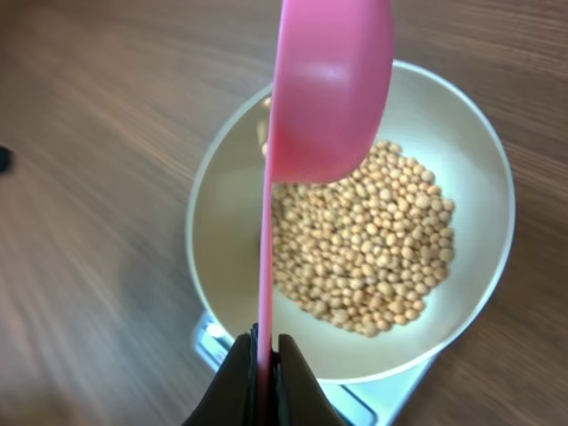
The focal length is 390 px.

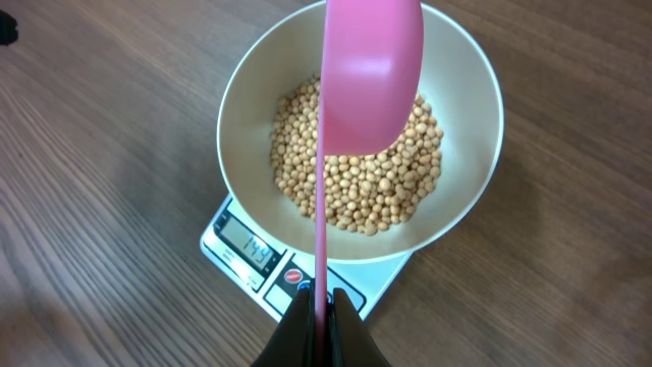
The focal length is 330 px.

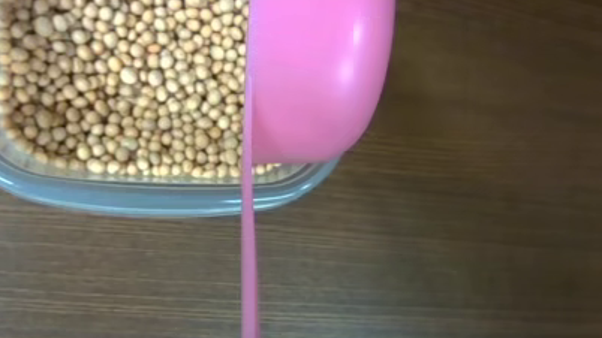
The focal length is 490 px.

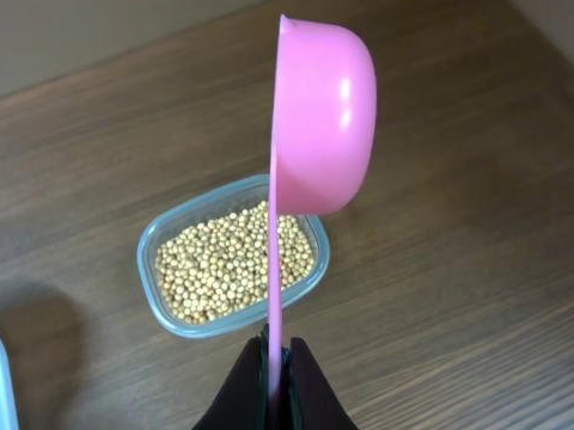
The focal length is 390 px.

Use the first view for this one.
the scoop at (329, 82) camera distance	0.108 m.
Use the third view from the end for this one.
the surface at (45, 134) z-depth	0.376 m.
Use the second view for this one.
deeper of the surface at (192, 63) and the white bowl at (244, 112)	The surface at (192, 63).
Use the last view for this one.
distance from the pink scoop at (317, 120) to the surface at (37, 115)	0.511 m.
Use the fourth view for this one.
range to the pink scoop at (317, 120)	0.108 m.
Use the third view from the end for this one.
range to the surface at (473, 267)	0.257 m.
